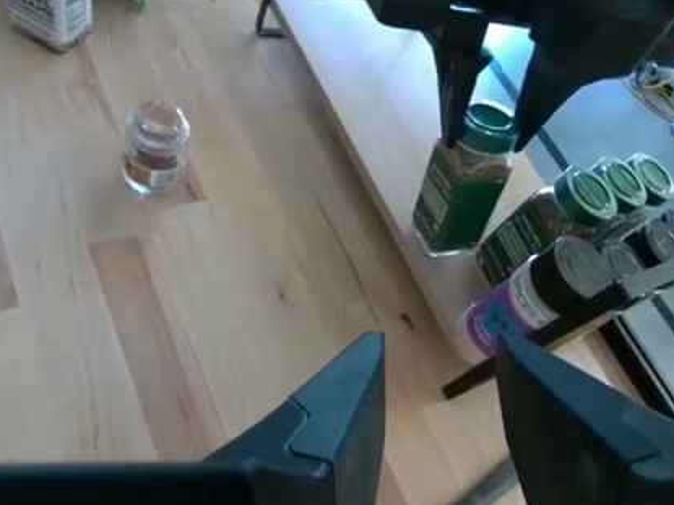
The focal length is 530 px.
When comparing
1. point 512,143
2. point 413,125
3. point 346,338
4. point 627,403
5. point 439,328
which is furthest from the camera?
point 413,125

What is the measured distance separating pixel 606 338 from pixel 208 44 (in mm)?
472

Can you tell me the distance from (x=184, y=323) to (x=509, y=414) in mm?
292

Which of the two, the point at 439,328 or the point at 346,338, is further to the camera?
the point at 439,328

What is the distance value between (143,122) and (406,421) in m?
0.27

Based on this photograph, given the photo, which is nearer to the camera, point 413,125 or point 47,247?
point 47,247

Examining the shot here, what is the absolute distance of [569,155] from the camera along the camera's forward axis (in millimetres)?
2161

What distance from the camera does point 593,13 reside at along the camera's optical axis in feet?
0.69

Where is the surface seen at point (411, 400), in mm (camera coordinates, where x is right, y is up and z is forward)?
(56, -109, 382)

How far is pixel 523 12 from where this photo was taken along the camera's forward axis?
0.853 ft

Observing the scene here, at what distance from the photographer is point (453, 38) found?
26.2 cm

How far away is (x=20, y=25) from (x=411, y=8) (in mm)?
330

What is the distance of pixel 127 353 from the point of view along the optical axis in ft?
1.09

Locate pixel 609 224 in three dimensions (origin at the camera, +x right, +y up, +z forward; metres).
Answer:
(0.187, 0.019, 0.339)

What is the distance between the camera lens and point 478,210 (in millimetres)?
359

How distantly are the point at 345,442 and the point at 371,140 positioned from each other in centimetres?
40.4

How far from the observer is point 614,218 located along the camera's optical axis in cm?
33.9

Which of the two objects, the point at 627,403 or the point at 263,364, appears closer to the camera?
the point at 627,403

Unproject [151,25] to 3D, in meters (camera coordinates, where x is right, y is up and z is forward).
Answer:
(-0.163, 0.202, 0.489)

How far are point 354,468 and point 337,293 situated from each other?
1.115 ft

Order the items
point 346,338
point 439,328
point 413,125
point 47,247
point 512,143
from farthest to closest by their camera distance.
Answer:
point 413,125 > point 439,328 > point 346,338 > point 47,247 > point 512,143

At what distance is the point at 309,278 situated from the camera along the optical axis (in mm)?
406

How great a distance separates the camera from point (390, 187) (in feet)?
1.40
